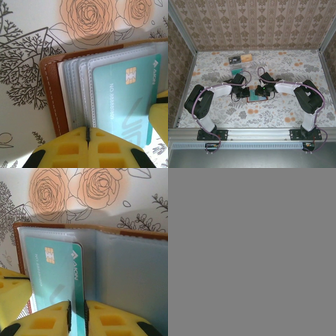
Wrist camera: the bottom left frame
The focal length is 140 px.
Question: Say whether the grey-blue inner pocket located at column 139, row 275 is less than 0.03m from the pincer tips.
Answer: no

